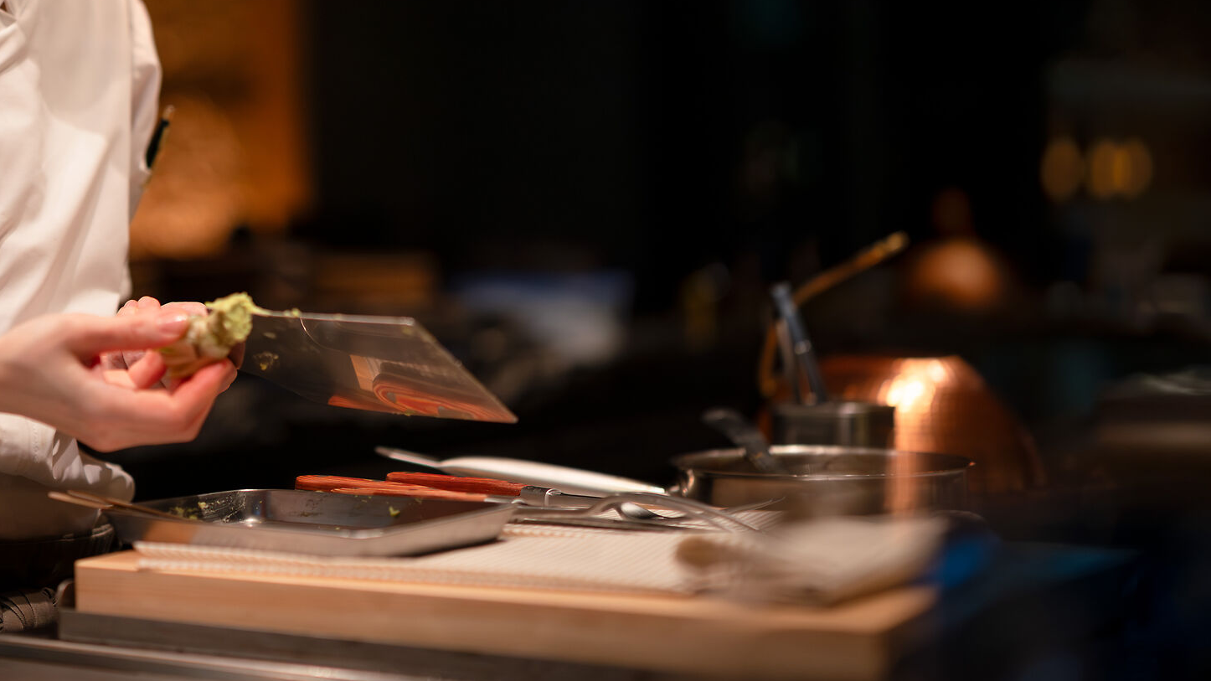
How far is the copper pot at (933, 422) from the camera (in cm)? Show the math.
Endpoints: (855, 356), (1020, 492)
Actual size ≈ 15.3 cm
Size in pixels = √((1020 - 855)² + (492 - 356)²) = 214 px
Focal length ≈ 2790 px
Depth = focal length × actual size / size in pixels = 2790 × 15.3 / 214 = 199.5 cm
